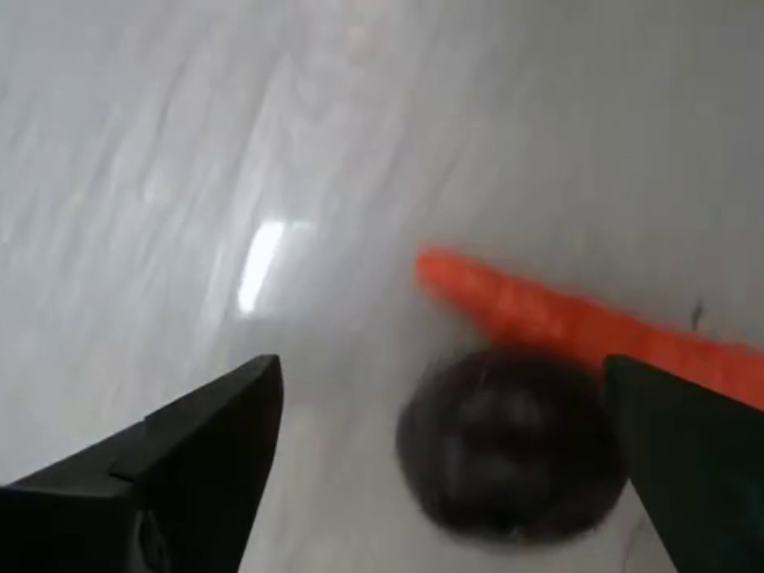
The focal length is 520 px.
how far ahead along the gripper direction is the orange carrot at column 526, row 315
Roughly 7.5 centimeters ahead of the tips.
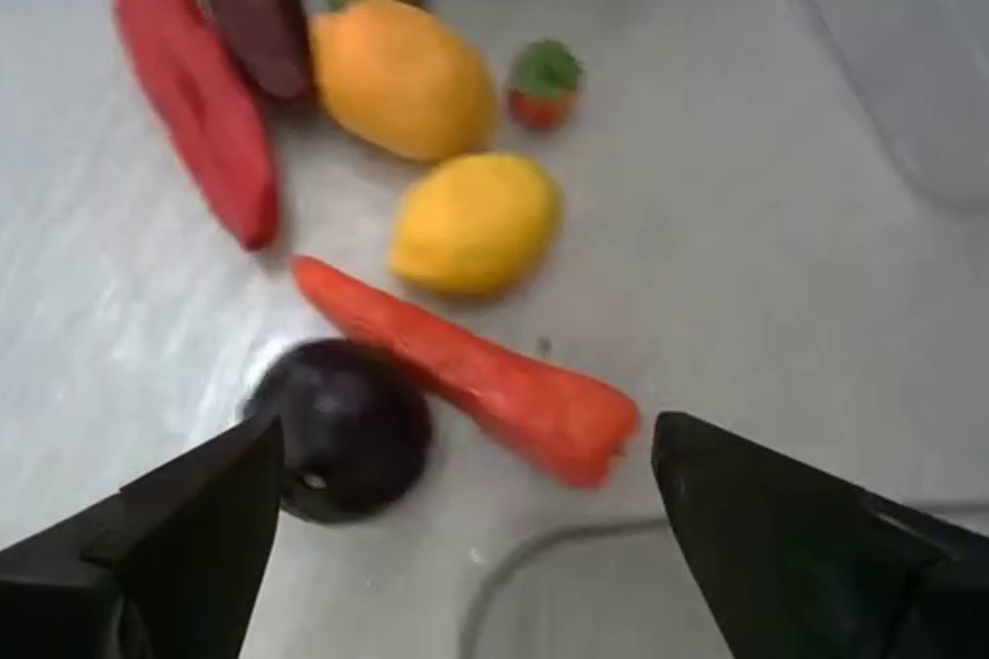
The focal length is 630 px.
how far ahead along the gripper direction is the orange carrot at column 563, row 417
Roughly 11.9 centimeters ahead of the tips.
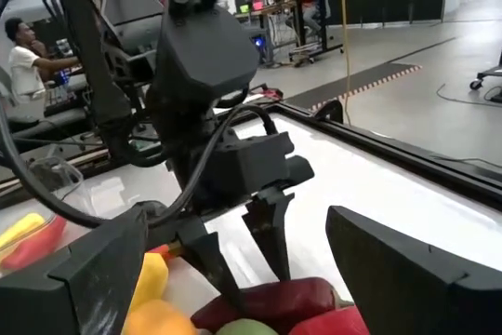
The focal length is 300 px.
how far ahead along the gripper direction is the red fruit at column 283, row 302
Roughly 9.2 centimeters ahead of the tips.
